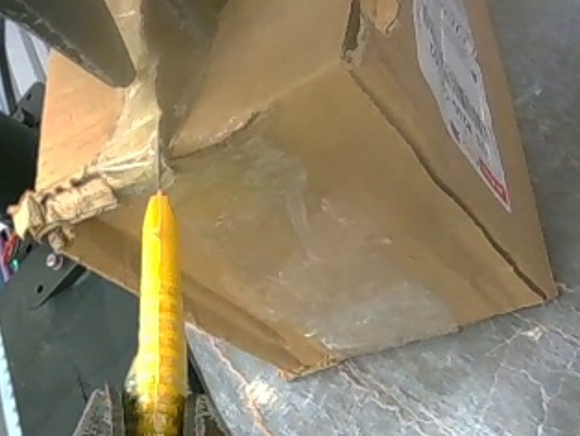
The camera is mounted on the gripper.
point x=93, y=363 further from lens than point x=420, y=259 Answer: yes
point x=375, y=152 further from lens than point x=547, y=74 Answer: no
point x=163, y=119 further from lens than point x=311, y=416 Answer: no
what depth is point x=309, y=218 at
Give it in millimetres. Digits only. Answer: 206
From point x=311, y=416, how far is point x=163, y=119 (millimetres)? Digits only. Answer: 151
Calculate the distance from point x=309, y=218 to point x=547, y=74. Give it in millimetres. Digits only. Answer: 138
